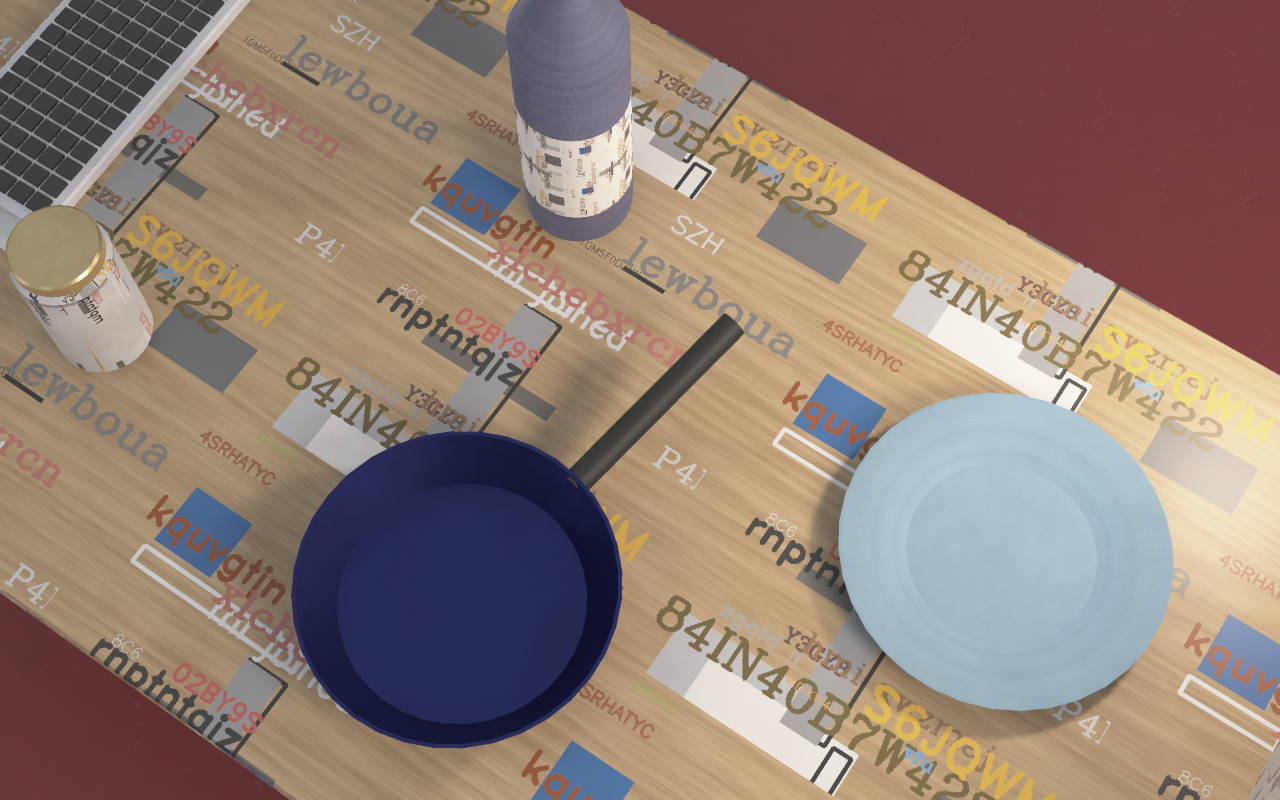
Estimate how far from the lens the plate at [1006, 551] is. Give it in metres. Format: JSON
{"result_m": 1.38}
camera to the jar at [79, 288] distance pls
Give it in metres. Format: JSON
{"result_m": 1.32}
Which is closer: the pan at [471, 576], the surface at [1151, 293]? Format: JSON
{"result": "pan at [471, 576]"}
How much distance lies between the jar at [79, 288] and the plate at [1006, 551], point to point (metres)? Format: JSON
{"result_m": 0.71}
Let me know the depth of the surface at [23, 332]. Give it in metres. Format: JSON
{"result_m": 1.46}
